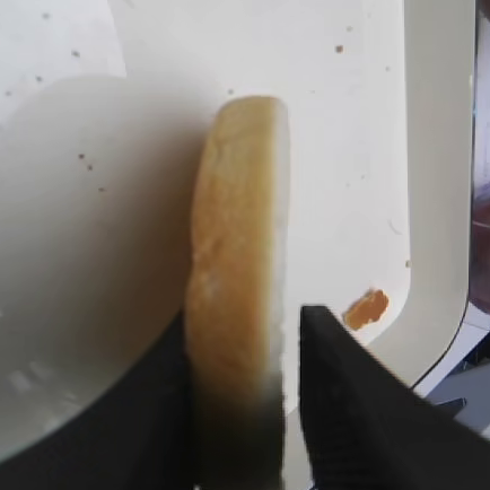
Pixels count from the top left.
the small orange crumb located at x=370, y=306 from gripper fingertips	13 cm
